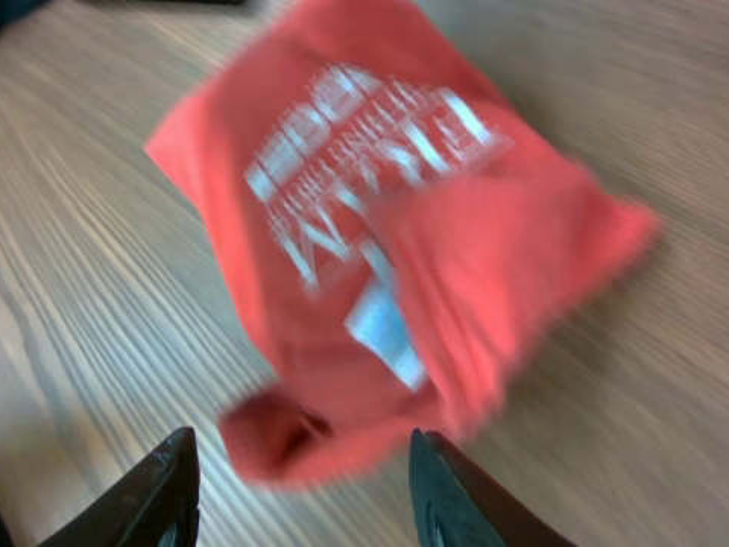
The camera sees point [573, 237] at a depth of 19.4 cm.
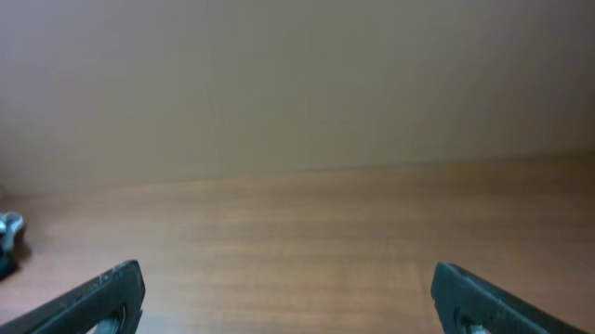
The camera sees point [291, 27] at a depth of 55.1 cm.
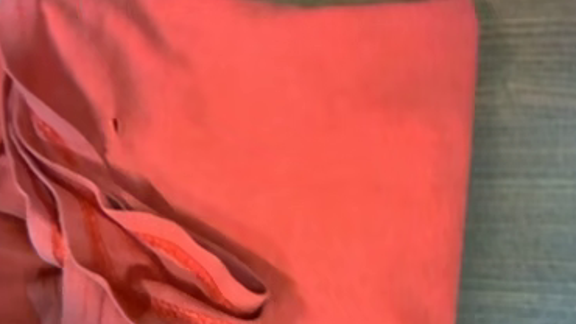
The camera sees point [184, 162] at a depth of 18.1 cm.
